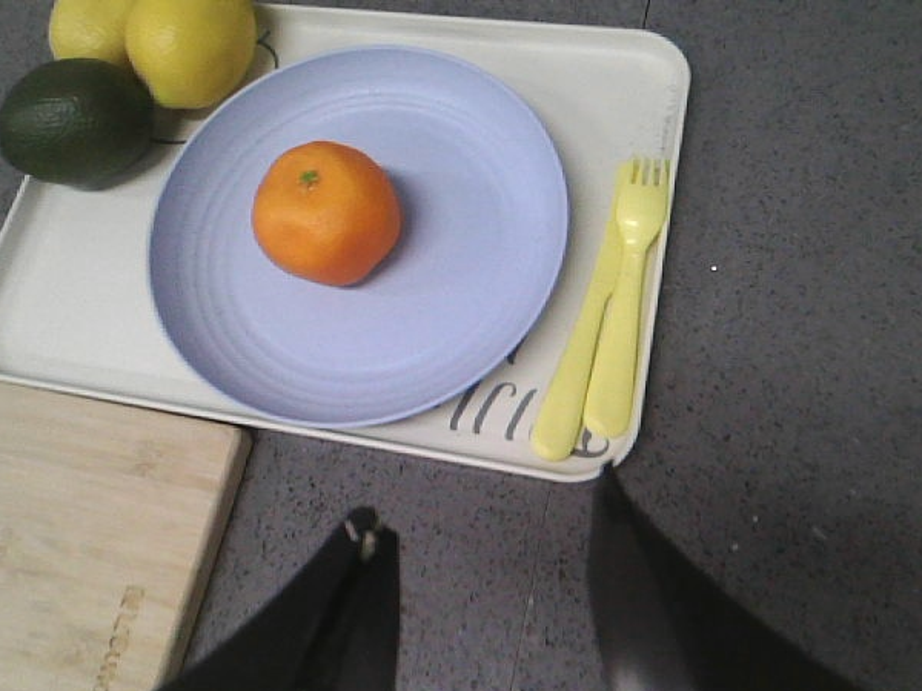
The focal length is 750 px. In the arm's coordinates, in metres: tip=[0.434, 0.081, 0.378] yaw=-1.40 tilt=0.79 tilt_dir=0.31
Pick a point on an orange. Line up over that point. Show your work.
Orange: pixel (328, 208)
Going straight down, the gripper lands at: (569, 645)
Gap right in the image ≈ -0.099 m
Gap up in the image ≈ 0.192 m
Image right, in the arm's axes = (cos(yaw), sin(yaw)) = (cos(-1.40), sin(-1.40)) = (0.170, -0.985)
Image up, in the arm's axes = (-sin(yaw), cos(yaw)) = (0.985, 0.170)
Move = gap right × image right + gap up × image up = -0.099 × (0.170, -0.985) + 0.192 × (0.985, 0.170) = (0.172, 0.130) m
New position = tip + move = (0.434, 0.081) + (0.172, 0.130) = (0.606, 0.211) m
Distance to move = √(0.172² + 0.130²) = 0.216 m
Already lined up (within 0.02 m)? 0.216 ≥ 0.02, so no
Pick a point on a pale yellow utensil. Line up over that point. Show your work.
Pale yellow utensil: pixel (641, 203)
Going straight down, the gripper lands at: (569, 645)
Gap right in the image ≈ 0.052 m
Gap up in the image ≈ 0.211 m
Image right, in the arm's axes = (cos(yaw), sin(yaw)) = (cos(-1.40), sin(-1.40)) = (0.170, -0.985)
Image up, in the arm's axes = (-sin(yaw), cos(yaw)) = (0.985, 0.170)
Move = gap right × image right + gap up × image up = 0.052 × (0.170, -0.985) + 0.211 × (0.985, 0.170) = (0.217, -0.015) m
New position = tip + move = (0.434, 0.081) + (0.217, -0.015) = (0.651, 0.066) m
Distance to move = √(0.217² + (-0.015)²) = 0.218 m
Already lined up (within 0.02 m)? 0.218 ≥ 0.02, so no
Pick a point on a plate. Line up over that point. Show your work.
Plate: pixel (375, 352)
Going straight down, the gripper lands at: (569, 645)
Gap right in the image ≈ -0.093 m
Gap up in the image ≈ 0.146 m
Image right, in the arm's axes = (cos(yaw), sin(yaw)) = (cos(-1.40), sin(-1.40)) = (0.170, -0.985)
Image up, in the arm's axes = (-sin(yaw), cos(yaw)) = (0.985, 0.170)
Move = gap right × image right + gap up × image up = -0.093 × (0.170, -0.985) + 0.146 × (0.985, 0.170) = (0.128, 0.116) m
New position = tip + move = (0.434, 0.081) + (0.128, 0.116) = (0.562, 0.197) m
Distance to move = √(0.128² + 0.116²) = 0.173 m
Already lined up (within 0.02 m)? 0.173 ≥ 0.02, so no
